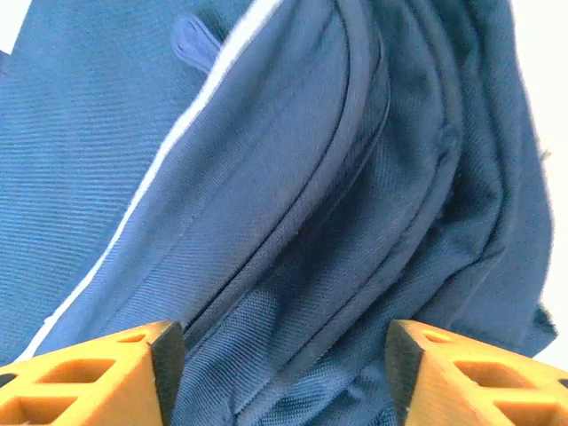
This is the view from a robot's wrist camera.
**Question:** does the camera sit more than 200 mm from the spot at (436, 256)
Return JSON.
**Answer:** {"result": false}

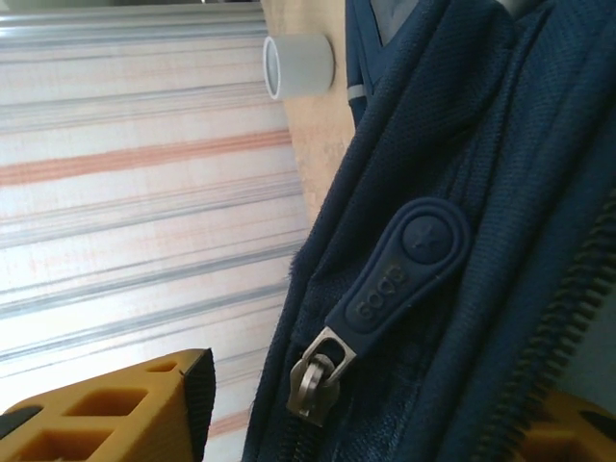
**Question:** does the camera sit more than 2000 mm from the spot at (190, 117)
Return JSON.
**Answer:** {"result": false}

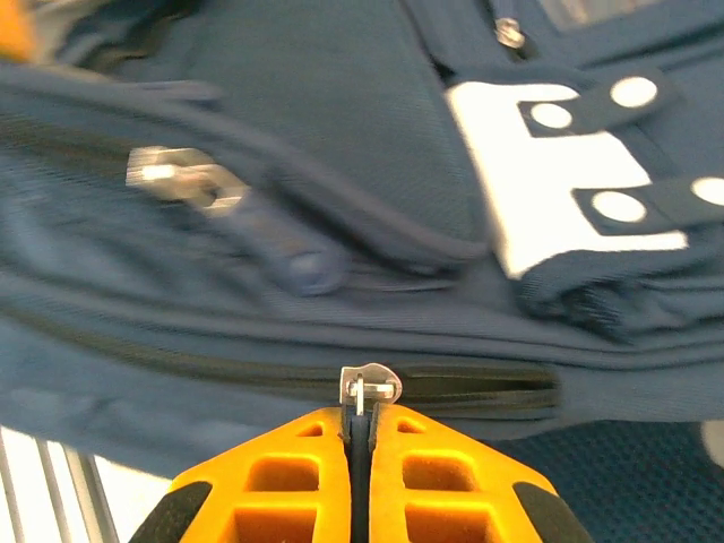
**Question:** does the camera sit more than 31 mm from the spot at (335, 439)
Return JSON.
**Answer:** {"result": true}

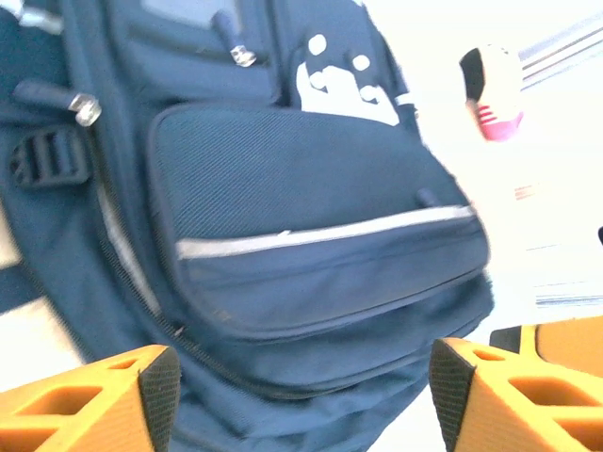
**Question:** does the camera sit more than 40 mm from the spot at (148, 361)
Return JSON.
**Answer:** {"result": true}

